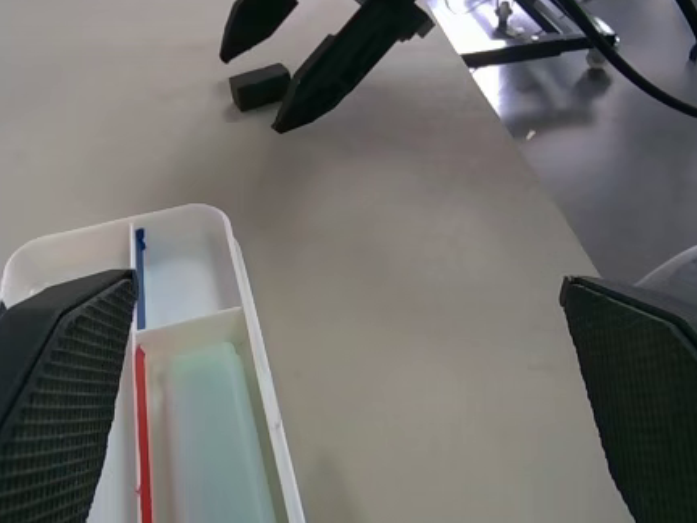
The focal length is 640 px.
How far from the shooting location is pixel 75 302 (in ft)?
0.26

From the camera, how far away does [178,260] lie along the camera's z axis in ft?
0.81

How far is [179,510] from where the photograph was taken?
164mm

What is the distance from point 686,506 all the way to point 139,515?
131 millimetres

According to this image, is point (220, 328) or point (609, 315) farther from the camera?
point (220, 328)

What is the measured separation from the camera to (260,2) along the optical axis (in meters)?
0.33

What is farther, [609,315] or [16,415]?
[609,315]

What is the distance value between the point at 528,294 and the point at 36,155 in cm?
24.5

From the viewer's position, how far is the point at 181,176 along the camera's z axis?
0.29 meters

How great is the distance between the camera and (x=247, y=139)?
0.32 meters

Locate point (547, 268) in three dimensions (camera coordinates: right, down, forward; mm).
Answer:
(74, 3, 243)

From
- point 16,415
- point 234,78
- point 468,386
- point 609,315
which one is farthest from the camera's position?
point 234,78

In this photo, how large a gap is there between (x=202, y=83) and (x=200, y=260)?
15.5 centimetres

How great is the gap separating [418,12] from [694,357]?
246mm

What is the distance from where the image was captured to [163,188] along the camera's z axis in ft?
0.94

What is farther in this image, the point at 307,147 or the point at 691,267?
the point at 691,267

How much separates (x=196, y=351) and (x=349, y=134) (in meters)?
0.15

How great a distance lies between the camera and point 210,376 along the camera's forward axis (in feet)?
0.65

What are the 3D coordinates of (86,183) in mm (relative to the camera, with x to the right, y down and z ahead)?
(-124, -37, 293)

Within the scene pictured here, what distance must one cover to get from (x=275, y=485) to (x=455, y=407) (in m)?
0.06

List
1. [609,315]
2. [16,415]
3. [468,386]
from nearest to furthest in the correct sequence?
[16,415], [609,315], [468,386]

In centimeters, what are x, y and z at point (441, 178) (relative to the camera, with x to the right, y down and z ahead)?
(4.1, -3.7, 28.5)

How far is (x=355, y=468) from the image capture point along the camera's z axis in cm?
18.5
